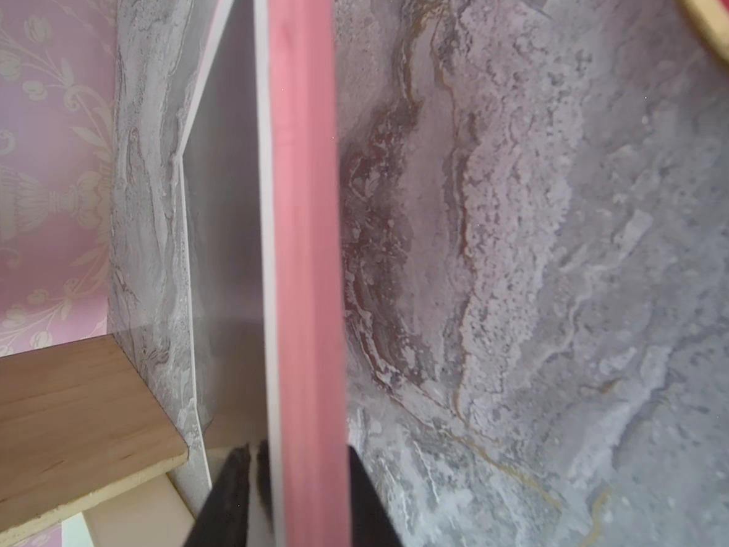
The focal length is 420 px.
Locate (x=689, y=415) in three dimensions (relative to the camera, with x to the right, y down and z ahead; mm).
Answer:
(87, 35, 137)

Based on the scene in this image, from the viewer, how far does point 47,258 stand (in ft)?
1.358

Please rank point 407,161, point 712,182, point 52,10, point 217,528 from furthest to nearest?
point 52,10 → point 407,161 → point 712,182 → point 217,528

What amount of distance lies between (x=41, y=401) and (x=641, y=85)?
1.467 ft

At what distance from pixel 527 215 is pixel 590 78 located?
0.042 metres

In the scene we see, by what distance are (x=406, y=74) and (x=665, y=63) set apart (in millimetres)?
83

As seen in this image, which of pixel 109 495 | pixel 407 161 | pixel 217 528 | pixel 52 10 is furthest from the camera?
pixel 52 10

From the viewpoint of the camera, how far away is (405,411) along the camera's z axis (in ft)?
0.640

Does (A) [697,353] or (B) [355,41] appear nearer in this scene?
(A) [697,353]

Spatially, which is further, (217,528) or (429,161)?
(429,161)

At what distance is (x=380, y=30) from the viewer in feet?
0.587

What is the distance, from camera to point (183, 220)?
0.308m

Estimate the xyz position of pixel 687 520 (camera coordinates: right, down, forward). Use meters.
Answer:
(0.087, 0.063, 0.141)

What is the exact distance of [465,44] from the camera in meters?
0.158

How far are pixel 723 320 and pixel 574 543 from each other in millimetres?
81

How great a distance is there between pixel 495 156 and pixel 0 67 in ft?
1.465

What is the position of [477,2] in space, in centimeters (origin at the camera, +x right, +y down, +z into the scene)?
(4.0, -9.2, 15.3)

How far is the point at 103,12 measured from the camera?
1.243 feet

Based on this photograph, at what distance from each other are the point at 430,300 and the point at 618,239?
0.066 metres

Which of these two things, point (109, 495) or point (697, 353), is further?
point (109, 495)

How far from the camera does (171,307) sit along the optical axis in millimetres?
339

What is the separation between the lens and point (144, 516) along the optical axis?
30.4 centimetres

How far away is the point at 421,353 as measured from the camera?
0.186m
